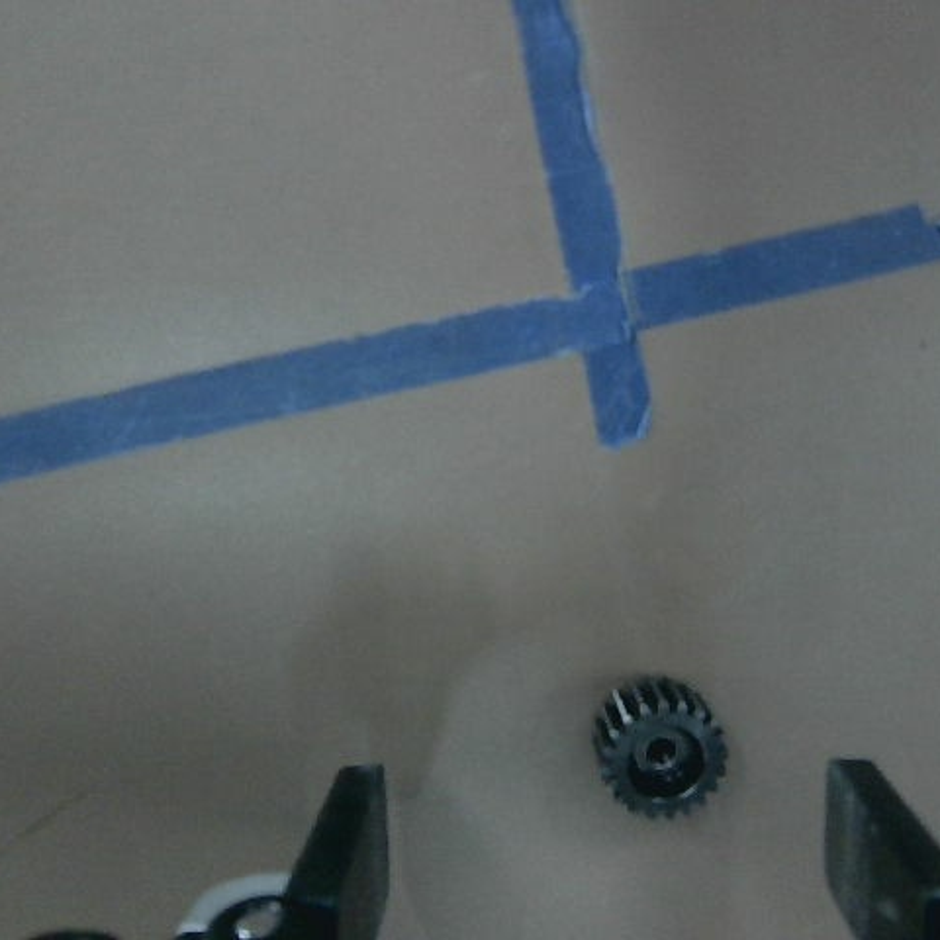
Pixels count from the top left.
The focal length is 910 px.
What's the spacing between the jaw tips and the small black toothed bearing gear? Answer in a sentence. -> The straight-line distance between the gripper tips and the small black toothed bearing gear is 15 mm.
